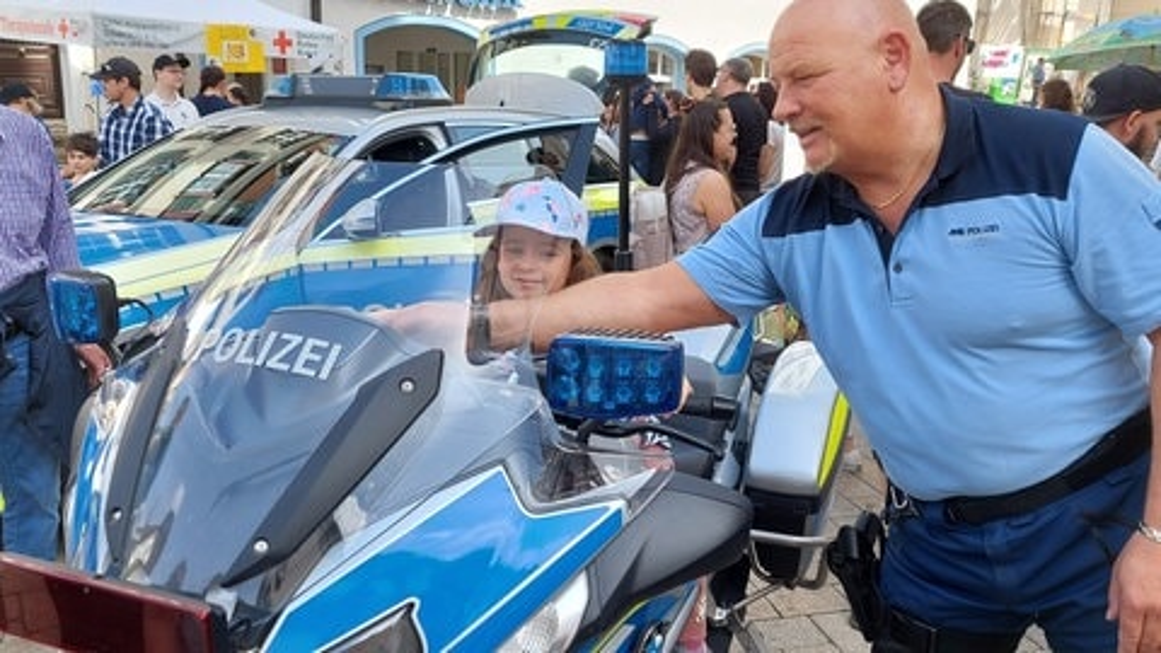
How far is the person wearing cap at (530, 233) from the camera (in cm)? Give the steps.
Endpoints: (478, 270), (602, 270)
Physical size ≈ 27.1 cm
Size in the image = 602 − 478 = 124 px
Focal length ≈ 1030 px
Depth = focal length × physical size ÷ size in the image = 1030 × 27.1 ÷ 124 = 225.1 cm
